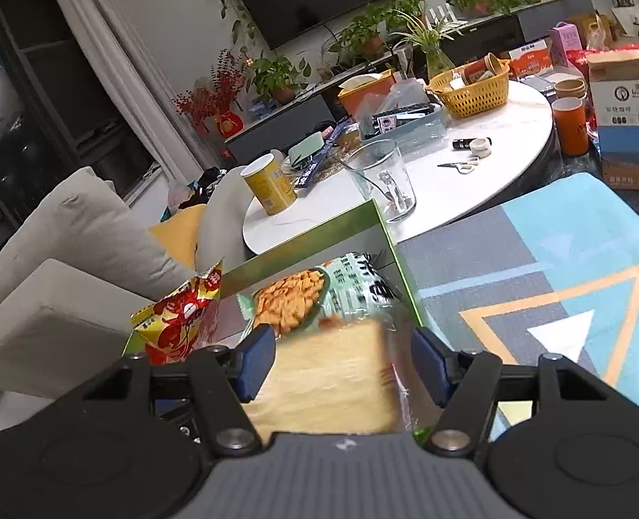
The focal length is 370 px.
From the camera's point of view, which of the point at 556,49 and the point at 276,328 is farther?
the point at 556,49

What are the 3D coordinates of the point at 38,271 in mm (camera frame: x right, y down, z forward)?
(-381, 21, 390)

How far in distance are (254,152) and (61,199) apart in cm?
185.7

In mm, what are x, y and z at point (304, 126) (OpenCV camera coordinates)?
(-98, -794, 2103)

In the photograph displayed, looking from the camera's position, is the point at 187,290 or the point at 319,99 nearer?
the point at 187,290

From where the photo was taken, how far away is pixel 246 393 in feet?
0.32

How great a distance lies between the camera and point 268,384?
207 mm

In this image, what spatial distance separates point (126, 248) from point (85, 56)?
196.7 cm

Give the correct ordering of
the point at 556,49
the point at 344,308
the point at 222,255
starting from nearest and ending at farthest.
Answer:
the point at 344,308 < the point at 222,255 < the point at 556,49

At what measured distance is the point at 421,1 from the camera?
1.72m

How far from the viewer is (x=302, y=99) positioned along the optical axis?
2.00 meters

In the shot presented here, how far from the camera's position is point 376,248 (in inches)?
11.32

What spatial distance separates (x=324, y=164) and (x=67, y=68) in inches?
73.02

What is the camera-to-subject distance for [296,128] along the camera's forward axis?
2108 mm

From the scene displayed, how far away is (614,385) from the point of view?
14.2cm

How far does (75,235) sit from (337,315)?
16.46 inches

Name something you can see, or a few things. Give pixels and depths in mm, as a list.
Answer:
- bread (329, 371): 198 mm
- blue patterned cloth (586, 287): 195 mm

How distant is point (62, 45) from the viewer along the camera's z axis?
4.948ft
